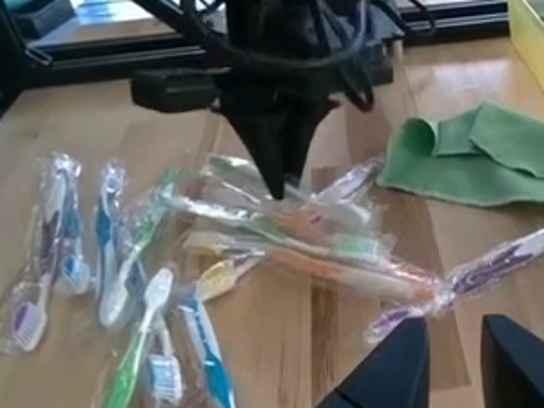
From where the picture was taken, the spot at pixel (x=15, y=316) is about forty-two centimetres away.
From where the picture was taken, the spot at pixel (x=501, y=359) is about eight centimetres away.
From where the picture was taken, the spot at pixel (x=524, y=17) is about fifty-five centimetres away.
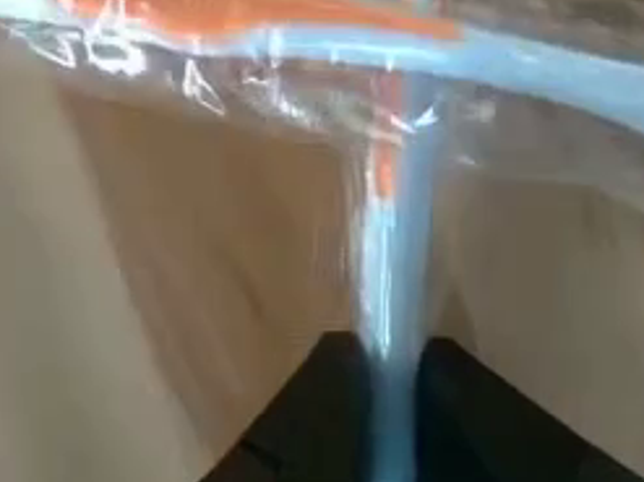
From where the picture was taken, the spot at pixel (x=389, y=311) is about eleven centimetres away.
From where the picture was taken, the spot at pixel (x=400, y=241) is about eleven centimetres away.
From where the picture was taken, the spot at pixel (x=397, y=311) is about eleven centimetres away.
